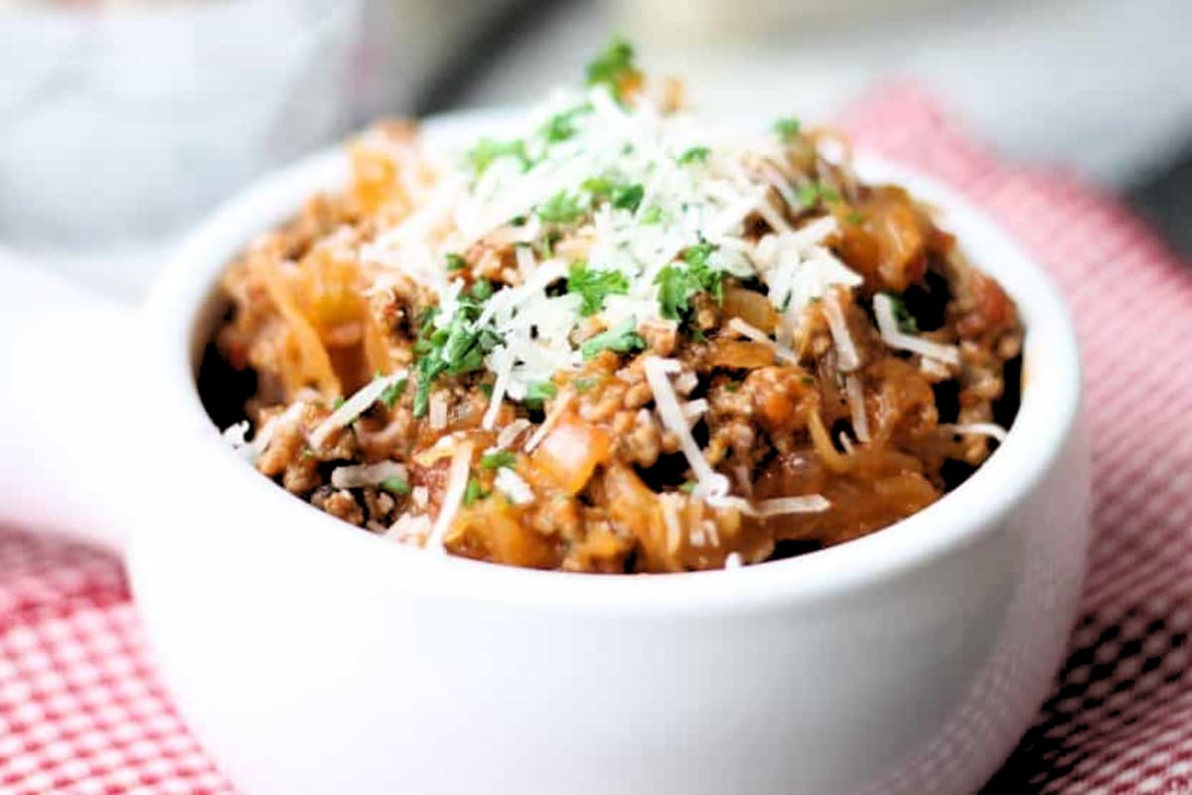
> Please report the distance between the lens and the food in bowl.
12.8 inches
> Could you estimate how far the bowl rim is from the camera?
12.0 inches
> Report the depth value at pixel (708, 547).
12.3 inches
